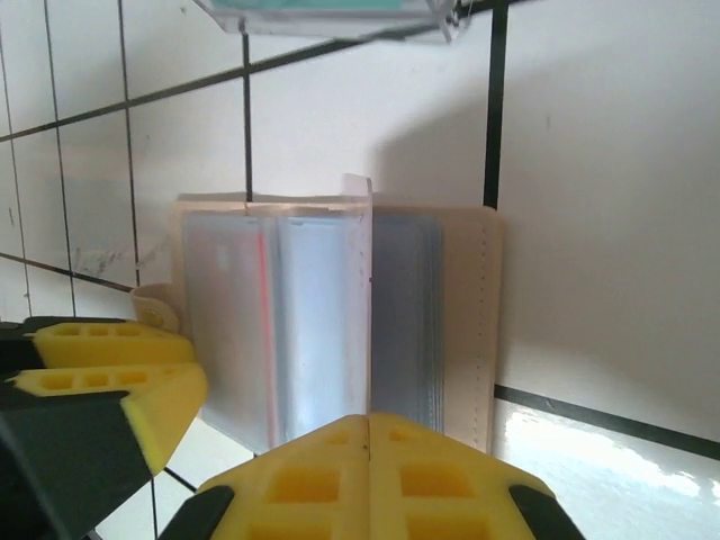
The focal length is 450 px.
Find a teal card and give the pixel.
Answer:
[326,3]

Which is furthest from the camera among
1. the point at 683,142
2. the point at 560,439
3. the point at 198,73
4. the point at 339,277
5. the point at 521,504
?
the point at 198,73

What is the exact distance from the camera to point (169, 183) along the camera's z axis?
0.212 m

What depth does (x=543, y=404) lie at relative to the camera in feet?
0.369

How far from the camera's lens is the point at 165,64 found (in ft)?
0.661

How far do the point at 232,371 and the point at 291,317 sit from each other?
0.049 m

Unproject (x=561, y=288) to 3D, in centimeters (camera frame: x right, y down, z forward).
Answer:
(4.9, 0.3, 10.6)

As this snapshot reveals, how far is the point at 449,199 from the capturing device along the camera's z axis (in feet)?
0.400

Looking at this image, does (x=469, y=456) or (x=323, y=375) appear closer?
(x=469, y=456)

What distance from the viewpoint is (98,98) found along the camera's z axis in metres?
0.248

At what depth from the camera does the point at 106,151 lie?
24.9 centimetres

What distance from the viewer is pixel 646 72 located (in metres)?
0.091

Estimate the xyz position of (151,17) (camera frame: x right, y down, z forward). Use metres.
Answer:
(-0.097, -0.120, 0.205)

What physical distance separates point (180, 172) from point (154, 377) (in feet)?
0.308

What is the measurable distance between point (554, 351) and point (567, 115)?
0.056 meters

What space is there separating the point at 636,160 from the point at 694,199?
0.014 metres

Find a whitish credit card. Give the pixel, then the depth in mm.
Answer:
(368, 259), 126 mm

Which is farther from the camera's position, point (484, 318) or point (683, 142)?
point (484, 318)

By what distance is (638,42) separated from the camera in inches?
3.59
